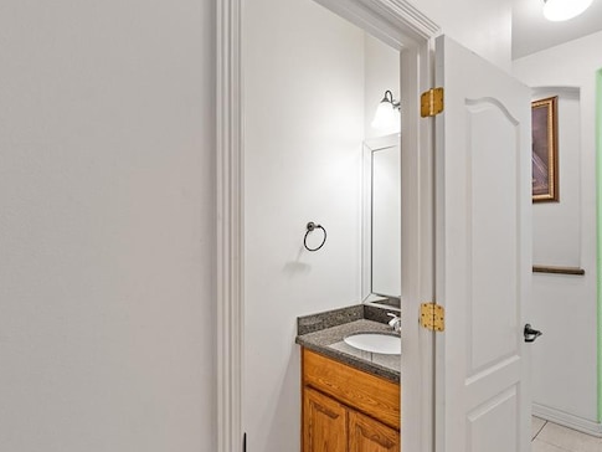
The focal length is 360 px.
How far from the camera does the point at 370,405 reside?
5.42 feet

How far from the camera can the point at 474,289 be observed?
126 centimetres

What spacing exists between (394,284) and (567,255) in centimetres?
136

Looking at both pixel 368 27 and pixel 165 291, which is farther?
pixel 368 27

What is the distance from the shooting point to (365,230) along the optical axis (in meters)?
2.43

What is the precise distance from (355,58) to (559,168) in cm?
173

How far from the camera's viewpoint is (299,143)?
6.98 ft

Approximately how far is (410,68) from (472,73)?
0.75 ft

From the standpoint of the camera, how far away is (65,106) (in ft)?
2.04

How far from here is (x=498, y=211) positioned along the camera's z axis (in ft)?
4.52

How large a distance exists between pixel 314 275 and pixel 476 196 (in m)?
1.17

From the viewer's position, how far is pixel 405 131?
1.31 metres

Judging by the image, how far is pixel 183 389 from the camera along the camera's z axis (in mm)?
730

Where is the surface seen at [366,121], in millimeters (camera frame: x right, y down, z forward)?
(470, -735, 2464)

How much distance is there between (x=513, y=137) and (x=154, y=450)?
5.31 feet

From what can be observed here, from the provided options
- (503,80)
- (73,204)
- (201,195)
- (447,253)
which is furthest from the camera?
(503,80)

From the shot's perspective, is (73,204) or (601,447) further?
(601,447)

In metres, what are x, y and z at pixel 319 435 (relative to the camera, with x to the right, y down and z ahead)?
(0.11, 1.16, 1.99)

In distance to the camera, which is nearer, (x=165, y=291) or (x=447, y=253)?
(x=165, y=291)

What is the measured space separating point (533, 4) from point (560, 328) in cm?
220

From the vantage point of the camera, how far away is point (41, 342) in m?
0.60

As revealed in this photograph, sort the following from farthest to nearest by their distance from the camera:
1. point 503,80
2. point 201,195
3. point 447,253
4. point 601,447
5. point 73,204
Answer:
point 601,447, point 503,80, point 447,253, point 201,195, point 73,204

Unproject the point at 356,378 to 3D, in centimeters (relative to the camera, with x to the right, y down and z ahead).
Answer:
(28, 73, 172)
